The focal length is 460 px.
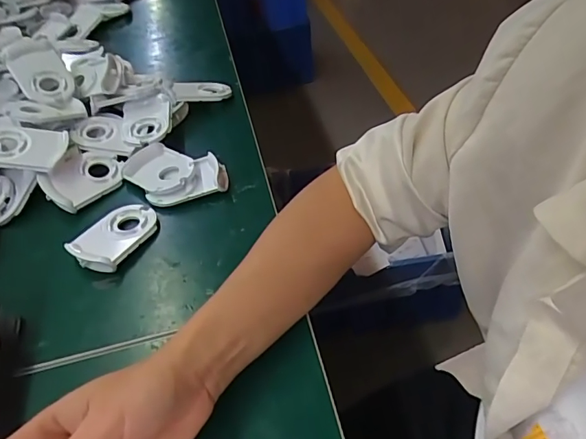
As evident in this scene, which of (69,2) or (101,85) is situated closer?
(101,85)

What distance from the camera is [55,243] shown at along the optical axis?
468 mm

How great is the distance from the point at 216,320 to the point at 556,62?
0.801 ft

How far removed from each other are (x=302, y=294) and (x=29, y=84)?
1.488ft

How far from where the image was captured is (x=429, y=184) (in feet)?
1.056

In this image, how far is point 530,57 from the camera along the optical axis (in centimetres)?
22.8

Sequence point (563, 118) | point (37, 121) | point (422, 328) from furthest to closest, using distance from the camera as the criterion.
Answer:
1. point (422, 328)
2. point (37, 121)
3. point (563, 118)

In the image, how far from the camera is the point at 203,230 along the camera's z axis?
1.490ft

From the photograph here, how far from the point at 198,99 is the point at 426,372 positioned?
1.502 feet

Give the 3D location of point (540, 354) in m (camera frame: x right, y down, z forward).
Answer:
(0.131, 0.072, 0.243)

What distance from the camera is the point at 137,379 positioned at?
264 millimetres

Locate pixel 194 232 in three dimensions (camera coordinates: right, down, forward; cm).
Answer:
(-9.6, 1.3, 45.5)

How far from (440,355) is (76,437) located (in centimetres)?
129.0

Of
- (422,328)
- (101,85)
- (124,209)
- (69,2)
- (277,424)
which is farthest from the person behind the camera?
(422,328)

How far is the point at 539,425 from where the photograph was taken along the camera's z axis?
0.255 metres

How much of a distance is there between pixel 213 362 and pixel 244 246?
14.9 centimetres

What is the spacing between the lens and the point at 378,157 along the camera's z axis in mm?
357

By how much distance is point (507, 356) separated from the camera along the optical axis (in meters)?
0.285

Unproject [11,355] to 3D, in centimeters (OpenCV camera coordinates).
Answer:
(-22.6, 10.9, 37.4)

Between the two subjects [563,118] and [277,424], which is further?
[277,424]

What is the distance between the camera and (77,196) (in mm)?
493

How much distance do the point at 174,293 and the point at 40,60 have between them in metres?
0.392

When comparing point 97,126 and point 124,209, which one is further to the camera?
point 97,126
